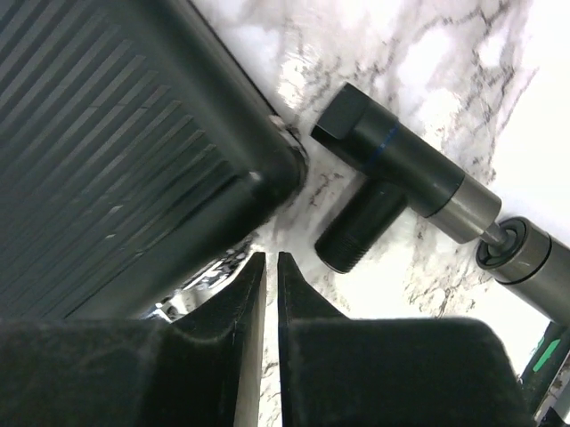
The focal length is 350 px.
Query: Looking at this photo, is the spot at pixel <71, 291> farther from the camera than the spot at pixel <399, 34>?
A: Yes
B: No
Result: B: No
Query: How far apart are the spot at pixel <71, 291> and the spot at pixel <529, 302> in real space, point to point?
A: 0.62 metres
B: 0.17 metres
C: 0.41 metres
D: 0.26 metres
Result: B: 0.17 metres
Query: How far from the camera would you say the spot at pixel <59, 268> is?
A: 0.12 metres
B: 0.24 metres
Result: A: 0.12 metres
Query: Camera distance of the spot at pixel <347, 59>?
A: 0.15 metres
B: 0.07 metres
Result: A: 0.15 metres
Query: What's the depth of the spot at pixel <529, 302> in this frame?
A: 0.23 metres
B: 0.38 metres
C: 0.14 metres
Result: C: 0.14 metres
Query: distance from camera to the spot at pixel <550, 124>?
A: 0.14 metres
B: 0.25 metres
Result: A: 0.14 metres
